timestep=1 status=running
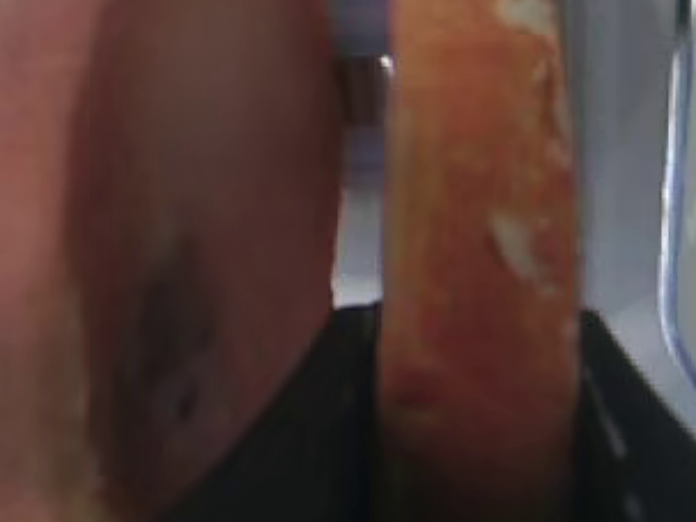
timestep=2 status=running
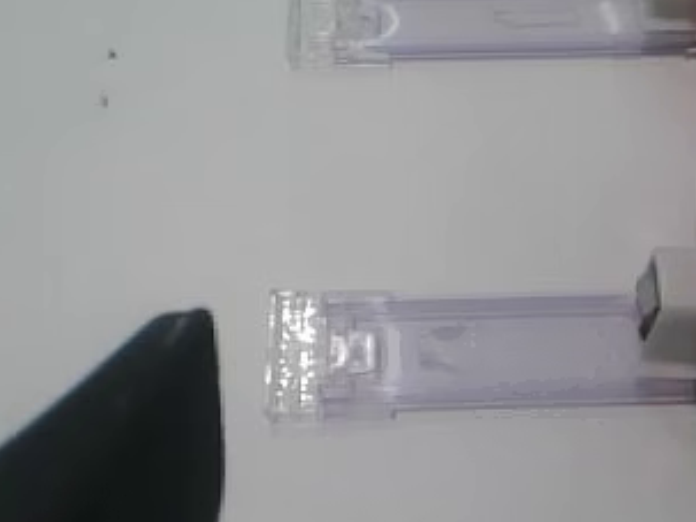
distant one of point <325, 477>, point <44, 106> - Point <44, 106>.
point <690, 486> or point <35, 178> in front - Point <690, 486>.
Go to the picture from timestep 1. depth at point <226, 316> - 13.5 centimetres.
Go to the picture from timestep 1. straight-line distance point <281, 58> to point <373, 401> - 6.5 centimetres.
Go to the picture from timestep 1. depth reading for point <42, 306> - 10.4 centimetres.
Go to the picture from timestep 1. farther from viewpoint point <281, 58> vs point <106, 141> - Point <281, 58>.
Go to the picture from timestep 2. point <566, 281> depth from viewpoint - 34.5 centimetres.
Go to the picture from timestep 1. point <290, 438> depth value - 9.2 centimetres.
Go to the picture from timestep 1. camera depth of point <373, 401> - 9.9 centimetres.
